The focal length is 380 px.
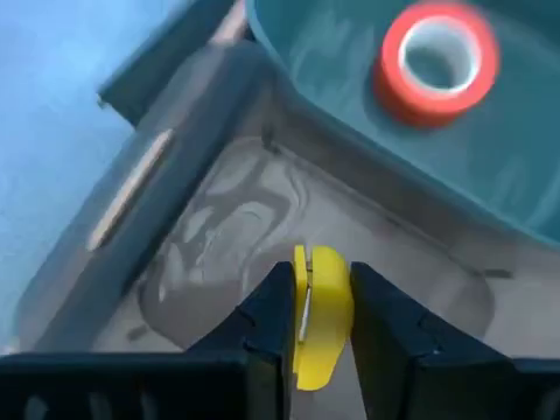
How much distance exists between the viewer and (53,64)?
21.4 centimetres

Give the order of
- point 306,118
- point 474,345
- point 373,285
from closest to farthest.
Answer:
point 474,345 → point 373,285 → point 306,118

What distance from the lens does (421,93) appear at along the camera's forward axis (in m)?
0.19

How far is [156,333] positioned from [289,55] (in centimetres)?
16.5

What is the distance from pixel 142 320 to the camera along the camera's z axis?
19.6 centimetres

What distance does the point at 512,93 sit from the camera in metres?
0.22

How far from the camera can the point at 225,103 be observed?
7.27 inches

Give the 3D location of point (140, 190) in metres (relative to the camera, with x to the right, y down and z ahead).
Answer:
(-0.061, -0.008, 0.165)

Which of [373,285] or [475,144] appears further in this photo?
[475,144]

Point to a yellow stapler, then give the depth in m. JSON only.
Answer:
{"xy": [317, 315], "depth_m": 0.091}

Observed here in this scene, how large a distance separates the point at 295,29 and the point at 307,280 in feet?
0.54

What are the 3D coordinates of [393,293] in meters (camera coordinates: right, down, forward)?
(0.026, 0.019, 0.084)

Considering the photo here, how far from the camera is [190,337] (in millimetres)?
194

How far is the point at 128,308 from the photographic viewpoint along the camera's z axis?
19.7 centimetres

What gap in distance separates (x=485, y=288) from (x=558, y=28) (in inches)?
6.26

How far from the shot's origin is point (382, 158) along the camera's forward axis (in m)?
0.20

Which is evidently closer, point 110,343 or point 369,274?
point 369,274

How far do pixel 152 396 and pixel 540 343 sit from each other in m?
0.24
